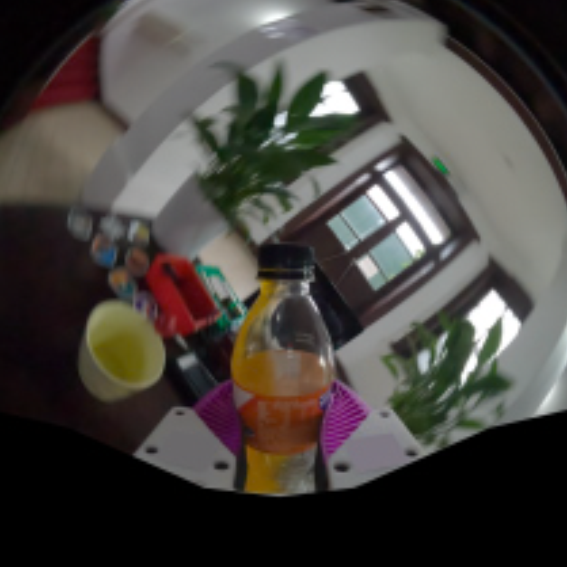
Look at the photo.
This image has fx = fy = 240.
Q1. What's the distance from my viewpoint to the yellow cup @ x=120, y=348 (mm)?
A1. 235 mm.

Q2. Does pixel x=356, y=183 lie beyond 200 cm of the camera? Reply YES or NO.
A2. YES.

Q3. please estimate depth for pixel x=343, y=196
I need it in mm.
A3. 3242 mm.

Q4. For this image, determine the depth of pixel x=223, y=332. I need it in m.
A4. 0.460 m.

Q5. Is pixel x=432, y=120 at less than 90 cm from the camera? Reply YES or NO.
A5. NO.

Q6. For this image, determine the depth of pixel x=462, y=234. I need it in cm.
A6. 275.7 cm.

